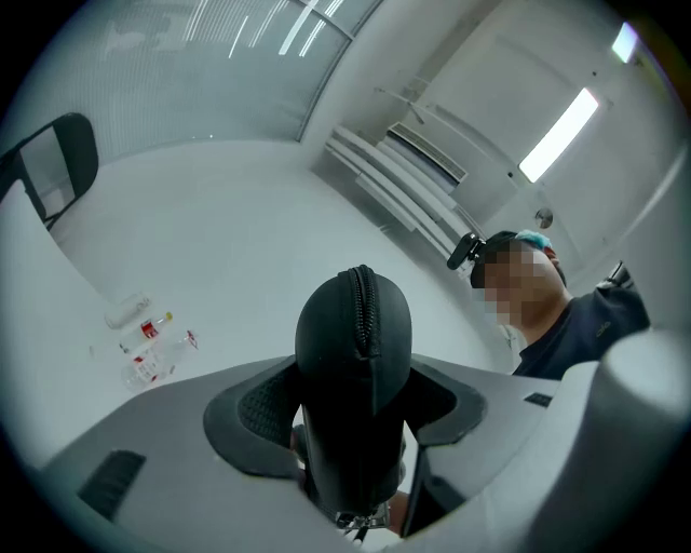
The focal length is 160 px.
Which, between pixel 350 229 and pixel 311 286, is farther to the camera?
pixel 350 229

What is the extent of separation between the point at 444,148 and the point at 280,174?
1.88 meters

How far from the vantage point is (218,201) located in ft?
2.79

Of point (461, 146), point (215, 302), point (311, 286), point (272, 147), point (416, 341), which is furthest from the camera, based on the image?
point (461, 146)

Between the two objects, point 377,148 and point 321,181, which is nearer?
point 377,148

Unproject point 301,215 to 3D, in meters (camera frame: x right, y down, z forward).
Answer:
(-0.342, -0.461, 1.165)

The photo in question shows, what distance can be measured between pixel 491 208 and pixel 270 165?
94.76 inches

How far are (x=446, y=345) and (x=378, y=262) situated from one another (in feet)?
2.83

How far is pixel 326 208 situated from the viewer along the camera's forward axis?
1.39 m

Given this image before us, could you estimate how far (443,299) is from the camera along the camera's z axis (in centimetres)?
149.1

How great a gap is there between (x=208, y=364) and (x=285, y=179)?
1543 millimetres

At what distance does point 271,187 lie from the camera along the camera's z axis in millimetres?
1191

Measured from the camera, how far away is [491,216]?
144.5cm

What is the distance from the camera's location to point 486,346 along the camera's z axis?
146.5 cm

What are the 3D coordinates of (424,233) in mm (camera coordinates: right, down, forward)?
(763, -419, 1489)

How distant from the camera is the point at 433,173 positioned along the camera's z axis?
4.279 ft

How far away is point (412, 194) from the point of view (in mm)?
1431
